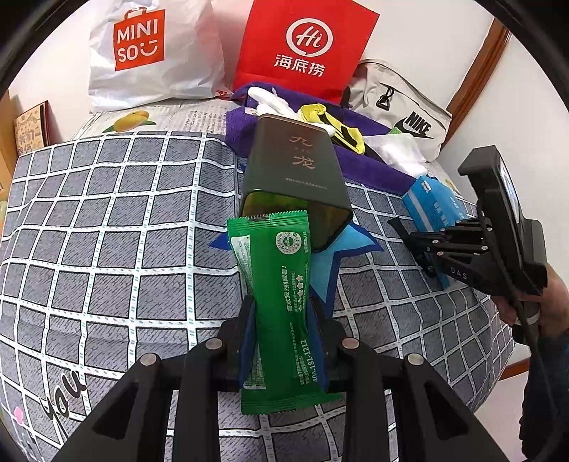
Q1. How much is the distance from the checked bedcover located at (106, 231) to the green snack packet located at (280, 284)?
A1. 15.5cm

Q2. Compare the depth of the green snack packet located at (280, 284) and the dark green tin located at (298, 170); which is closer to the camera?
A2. The green snack packet

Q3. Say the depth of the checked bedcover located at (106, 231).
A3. 14.4cm

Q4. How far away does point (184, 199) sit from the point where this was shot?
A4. 17.6cm

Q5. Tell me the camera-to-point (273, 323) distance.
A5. 11.4cm

